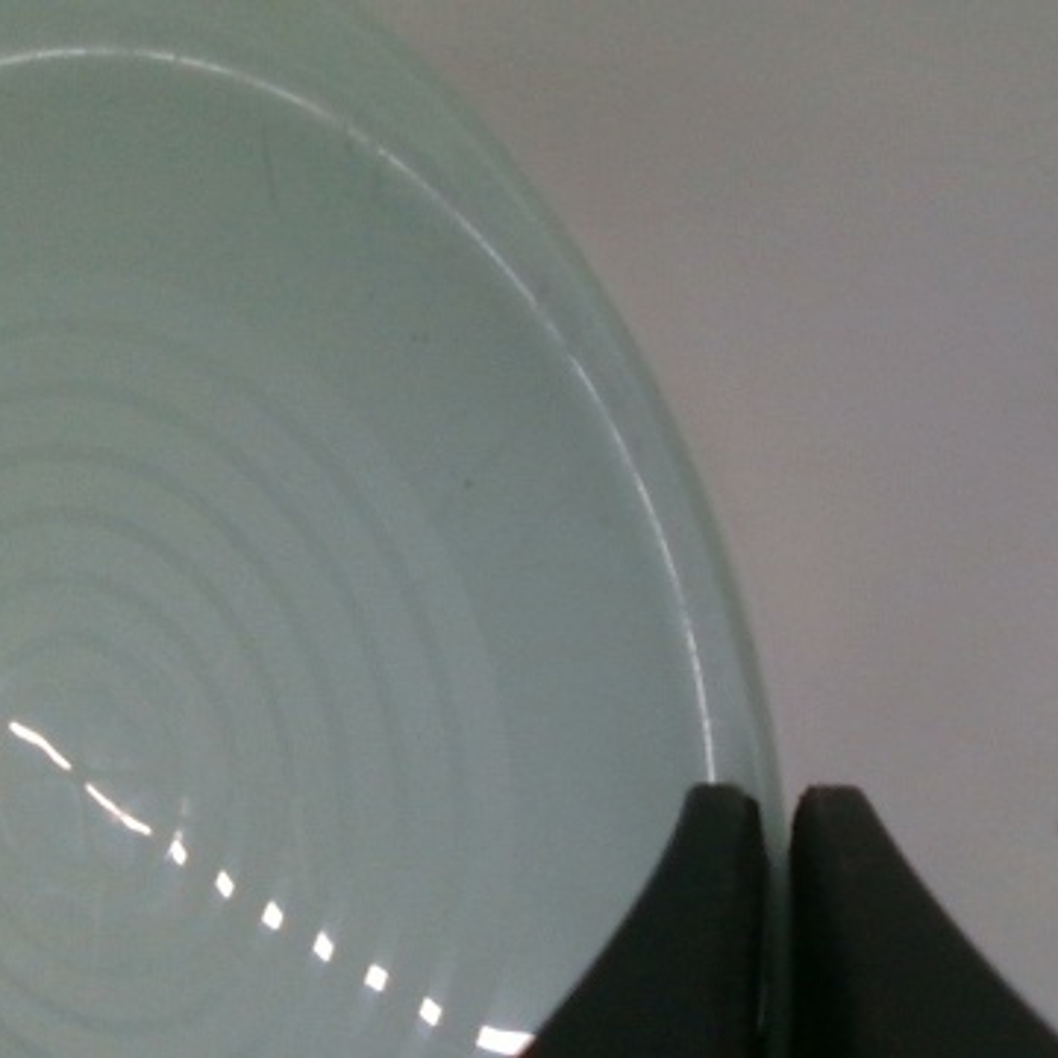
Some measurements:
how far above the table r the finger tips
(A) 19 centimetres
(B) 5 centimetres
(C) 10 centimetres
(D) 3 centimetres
B
